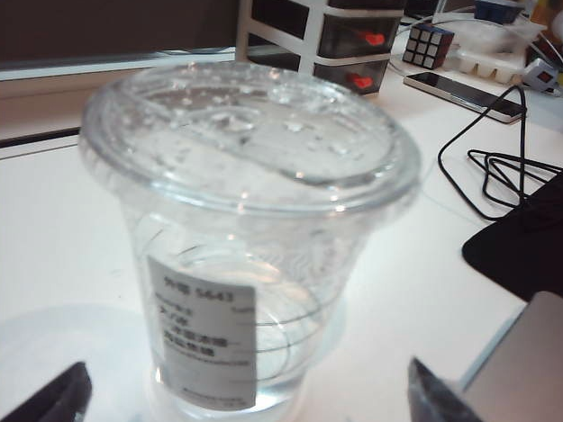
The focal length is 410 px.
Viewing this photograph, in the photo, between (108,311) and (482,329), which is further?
(482,329)

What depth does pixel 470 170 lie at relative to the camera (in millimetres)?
397

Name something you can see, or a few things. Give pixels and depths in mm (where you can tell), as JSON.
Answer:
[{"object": "coffee cup", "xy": [248, 256]}, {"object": "phone", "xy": [459, 94], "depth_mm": 575}]

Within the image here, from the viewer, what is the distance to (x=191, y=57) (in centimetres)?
54.6

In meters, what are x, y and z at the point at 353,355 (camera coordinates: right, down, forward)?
(0.035, 0.071, 0.200)

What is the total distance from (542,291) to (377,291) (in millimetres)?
107

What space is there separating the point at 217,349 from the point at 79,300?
11.4 cm

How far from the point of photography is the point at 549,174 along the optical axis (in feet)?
1.361

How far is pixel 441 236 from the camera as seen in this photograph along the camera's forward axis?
29.8 centimetres

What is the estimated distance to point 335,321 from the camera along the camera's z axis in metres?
0.216

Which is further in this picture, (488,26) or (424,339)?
(488,26)

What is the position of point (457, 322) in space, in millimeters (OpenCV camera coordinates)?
(99, 63, 230)

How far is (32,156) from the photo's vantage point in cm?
29.9

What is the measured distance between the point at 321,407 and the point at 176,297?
10.0cm

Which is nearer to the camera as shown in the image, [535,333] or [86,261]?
[535,333]

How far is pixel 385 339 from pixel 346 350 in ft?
0.080

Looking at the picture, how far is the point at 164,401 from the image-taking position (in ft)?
0.550

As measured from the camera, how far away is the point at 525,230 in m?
0.309
